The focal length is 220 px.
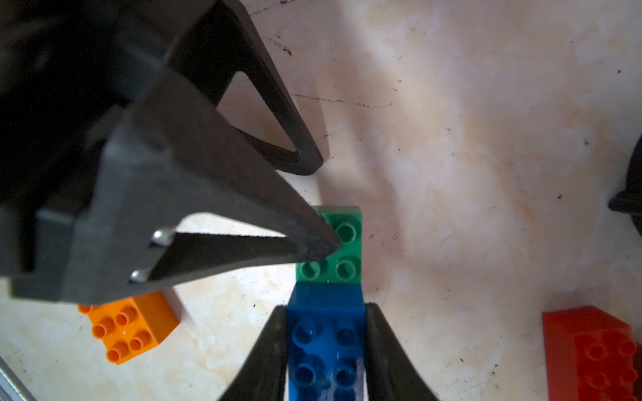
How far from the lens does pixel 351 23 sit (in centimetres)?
13.2

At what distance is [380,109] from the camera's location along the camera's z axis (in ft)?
0.45

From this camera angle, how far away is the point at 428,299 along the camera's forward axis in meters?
0.15

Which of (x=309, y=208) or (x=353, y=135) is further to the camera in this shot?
(x=353, y=135)

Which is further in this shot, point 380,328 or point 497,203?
point 497,203

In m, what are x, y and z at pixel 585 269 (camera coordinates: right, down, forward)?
(0.166, 0.042, 0.142)

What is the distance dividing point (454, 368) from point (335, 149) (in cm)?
15.8

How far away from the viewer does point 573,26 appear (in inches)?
5.03

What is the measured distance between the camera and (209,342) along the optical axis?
0.517ft

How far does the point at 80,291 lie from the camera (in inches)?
2.31

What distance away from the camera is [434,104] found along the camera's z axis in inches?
5.31

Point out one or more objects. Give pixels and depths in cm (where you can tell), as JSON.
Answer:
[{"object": "green block", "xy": [345, 243], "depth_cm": 10.2}, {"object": "blue block", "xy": [324, 333], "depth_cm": 8.6}, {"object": "red block", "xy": [590, 350]}, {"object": "orange block", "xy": [128, 330], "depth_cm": 13.9}]

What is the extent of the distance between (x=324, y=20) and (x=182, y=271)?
141 millimetres

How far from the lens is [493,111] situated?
134 mm

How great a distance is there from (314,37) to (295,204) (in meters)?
0.11

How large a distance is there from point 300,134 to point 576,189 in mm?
170

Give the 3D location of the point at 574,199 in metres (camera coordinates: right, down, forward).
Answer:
(0.155, 0.001, 0.138)
